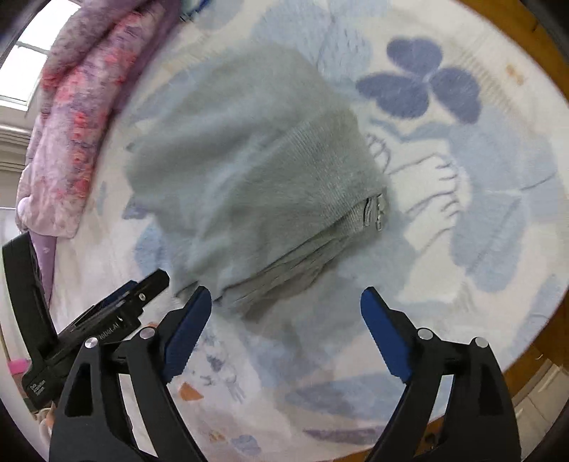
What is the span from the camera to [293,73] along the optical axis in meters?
0.151

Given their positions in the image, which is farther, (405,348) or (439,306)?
(439,306)

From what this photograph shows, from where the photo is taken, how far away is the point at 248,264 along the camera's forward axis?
19.2 cm

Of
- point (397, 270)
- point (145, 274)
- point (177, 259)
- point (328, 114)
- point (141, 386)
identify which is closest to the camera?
point (141, 386)

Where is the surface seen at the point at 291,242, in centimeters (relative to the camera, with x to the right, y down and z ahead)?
(0.6, 0.8, 18.0)

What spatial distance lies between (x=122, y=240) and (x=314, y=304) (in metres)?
0.359

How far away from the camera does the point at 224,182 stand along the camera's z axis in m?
0.179

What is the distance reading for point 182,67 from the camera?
0.301 meters

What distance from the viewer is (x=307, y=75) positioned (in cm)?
15.0

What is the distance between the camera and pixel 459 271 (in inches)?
6.55

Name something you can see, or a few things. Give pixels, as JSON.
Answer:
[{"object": "window", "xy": [36, 46]}]

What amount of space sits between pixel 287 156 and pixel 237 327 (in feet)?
0.660

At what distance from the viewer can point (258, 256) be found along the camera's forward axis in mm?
188

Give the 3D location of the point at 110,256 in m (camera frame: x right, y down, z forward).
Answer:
(-0.361, 0.049, 0.352)

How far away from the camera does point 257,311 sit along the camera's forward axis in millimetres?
235

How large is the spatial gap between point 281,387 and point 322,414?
6.6cm

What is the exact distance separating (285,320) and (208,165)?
17.5 centimetres

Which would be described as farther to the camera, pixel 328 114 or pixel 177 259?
pixel 177 259
